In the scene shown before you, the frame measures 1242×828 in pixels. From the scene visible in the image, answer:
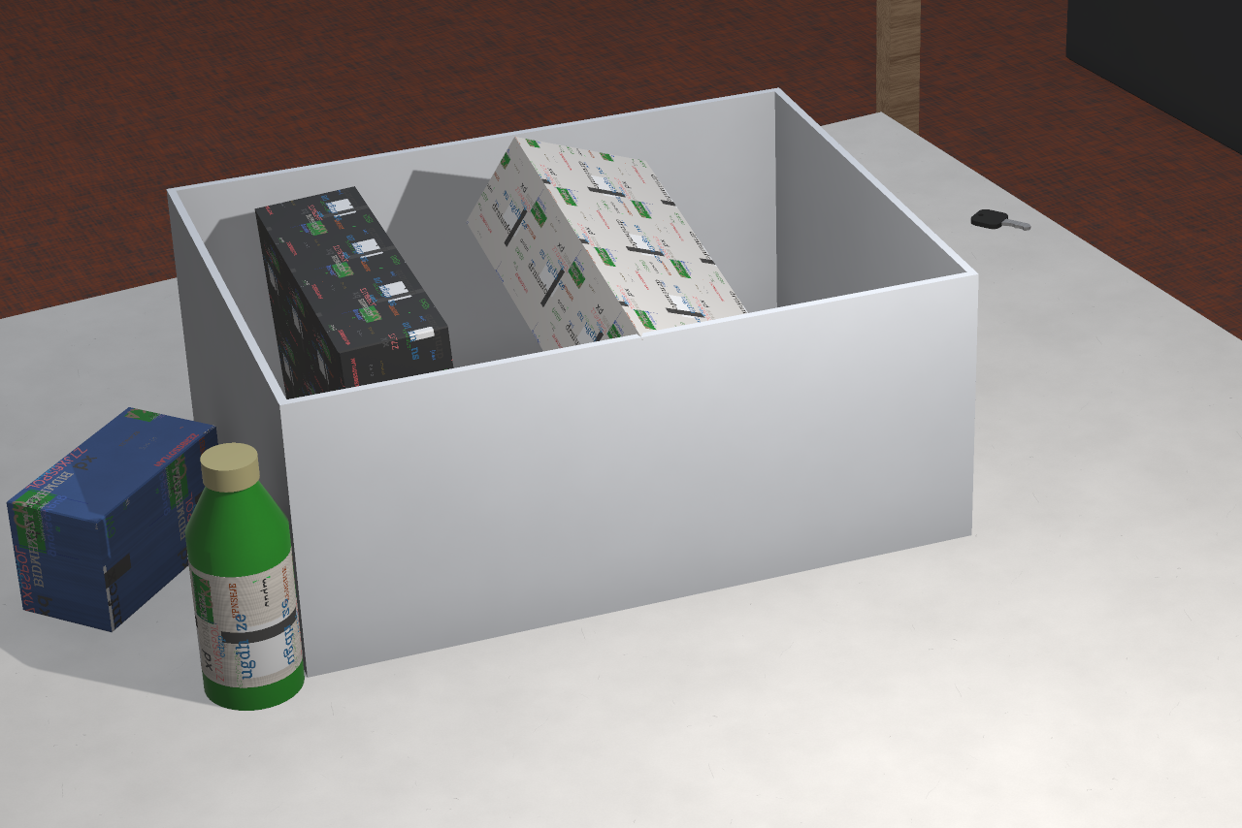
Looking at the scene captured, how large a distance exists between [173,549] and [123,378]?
0.863ft

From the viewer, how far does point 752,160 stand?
189.9 cm

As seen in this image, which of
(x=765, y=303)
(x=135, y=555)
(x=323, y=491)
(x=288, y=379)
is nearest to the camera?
(x=323, y=491)

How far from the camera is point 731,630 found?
1636 millimetres

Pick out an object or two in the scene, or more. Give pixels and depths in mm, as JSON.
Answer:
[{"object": "box", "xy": [594, 246], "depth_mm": 1637}, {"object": "key", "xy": [996, 220], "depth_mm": 2092}]

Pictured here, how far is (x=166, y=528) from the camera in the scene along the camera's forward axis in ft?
5.535

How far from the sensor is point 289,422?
153.4 cm

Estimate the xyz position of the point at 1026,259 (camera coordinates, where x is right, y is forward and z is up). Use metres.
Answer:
(0.282, 2.042, 0.108)

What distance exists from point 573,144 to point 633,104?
2.301m

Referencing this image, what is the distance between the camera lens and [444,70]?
4274 mm

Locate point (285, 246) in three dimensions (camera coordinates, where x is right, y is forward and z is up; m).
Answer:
(-0.196, 1.710, 0.098)

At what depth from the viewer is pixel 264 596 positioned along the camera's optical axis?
1.552m

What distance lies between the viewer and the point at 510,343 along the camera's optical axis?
1.901m

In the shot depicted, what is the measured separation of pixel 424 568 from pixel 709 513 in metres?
0.167

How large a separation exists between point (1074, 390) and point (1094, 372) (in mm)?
28

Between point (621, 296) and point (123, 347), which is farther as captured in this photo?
point (123, 347)

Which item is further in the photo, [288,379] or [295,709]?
[288,379]

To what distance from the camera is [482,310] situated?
74.14 inches
